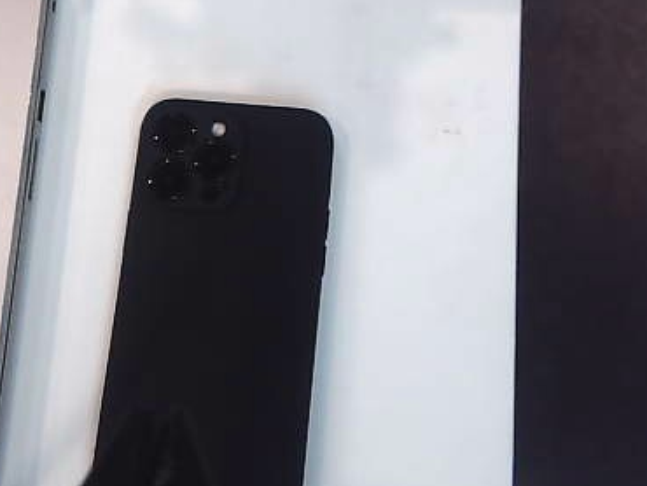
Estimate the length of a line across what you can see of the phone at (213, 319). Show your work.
Physical size ≈ 13.4 cm
Edge pixels: (201, 451), (234, 103)
Apparent size = √((234 - 201)² + (451 - 103)²) = 350 px
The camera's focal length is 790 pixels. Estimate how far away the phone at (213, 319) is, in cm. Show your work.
Distance = focal length · physical size / apparent size = 790 · 13.4 / 350 = 30.2 cm
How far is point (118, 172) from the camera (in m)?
0.33
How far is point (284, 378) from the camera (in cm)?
29.9
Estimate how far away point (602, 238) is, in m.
0.46
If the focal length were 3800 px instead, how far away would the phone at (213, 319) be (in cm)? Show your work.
Distance = focal length · physical size / apparent size = 3800 · 13.4 / 350 = 145.5 cm
